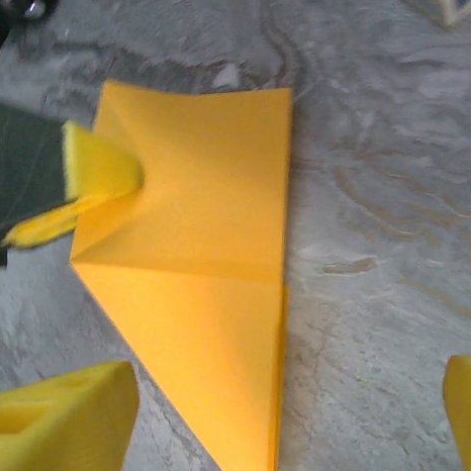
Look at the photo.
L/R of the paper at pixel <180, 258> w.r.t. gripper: left
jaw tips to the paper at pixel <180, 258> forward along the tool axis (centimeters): 8.9
